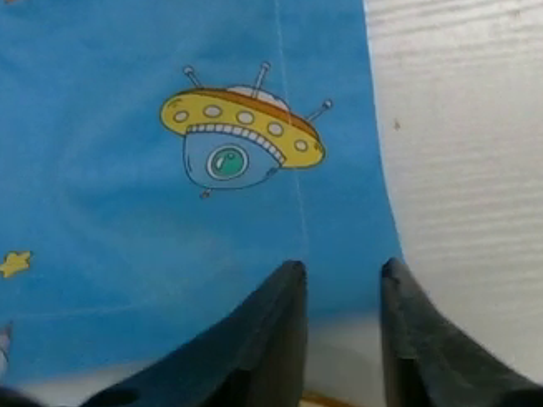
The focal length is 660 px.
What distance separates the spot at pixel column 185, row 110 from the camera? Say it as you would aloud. Twenty-four centimetres.
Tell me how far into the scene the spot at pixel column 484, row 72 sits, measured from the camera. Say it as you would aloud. Twenty-two centimetres.
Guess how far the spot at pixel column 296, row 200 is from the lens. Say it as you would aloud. Twenty-four centimetres.
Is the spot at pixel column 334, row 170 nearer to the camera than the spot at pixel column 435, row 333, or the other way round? The spot at pixel column 435, row 333.
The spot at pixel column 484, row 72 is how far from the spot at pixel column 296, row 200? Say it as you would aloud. Eight centimetres.
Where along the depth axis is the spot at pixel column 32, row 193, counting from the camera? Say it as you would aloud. Twenty-six centimetres.
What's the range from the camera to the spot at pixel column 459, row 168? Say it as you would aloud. Twenty-two centimetres.
